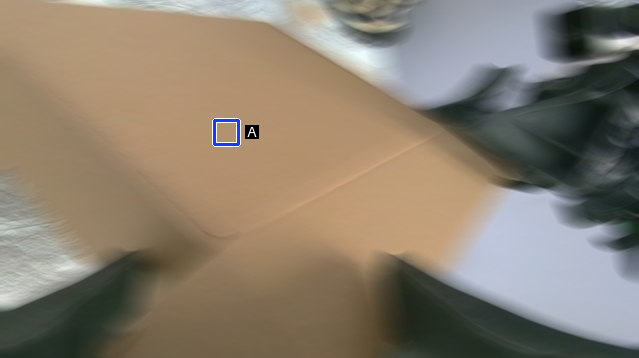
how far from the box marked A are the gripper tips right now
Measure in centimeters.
6.1
